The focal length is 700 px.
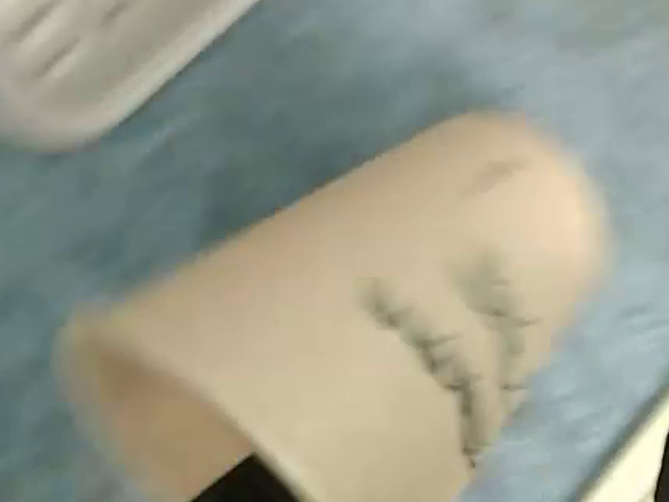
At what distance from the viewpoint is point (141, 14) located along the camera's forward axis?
7.67 inches

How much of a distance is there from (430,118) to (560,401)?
0.287 feet

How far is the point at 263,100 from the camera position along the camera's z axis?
0.194 metres

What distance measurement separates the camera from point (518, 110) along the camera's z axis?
0.204m

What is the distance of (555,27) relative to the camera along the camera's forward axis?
0.213m

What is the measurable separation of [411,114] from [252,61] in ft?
0.149

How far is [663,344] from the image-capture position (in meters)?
0.195

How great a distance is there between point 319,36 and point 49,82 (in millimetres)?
70

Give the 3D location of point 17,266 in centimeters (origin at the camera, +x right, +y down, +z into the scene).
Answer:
(-7.5, 0.4, 17.9)

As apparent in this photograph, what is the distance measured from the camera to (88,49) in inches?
7.51

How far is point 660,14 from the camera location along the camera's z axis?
0.219 meters

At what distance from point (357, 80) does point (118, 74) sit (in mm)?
62

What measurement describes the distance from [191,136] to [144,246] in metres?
0.031

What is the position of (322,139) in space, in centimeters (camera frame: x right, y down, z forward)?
(-0.3, -3.0, 19.4)

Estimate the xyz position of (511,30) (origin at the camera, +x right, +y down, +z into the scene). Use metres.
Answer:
(0.053, -0.066, 0.210)

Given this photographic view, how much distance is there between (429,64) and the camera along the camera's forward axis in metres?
0.203

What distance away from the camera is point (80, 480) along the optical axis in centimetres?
16.8

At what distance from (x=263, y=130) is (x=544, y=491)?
0.403ft
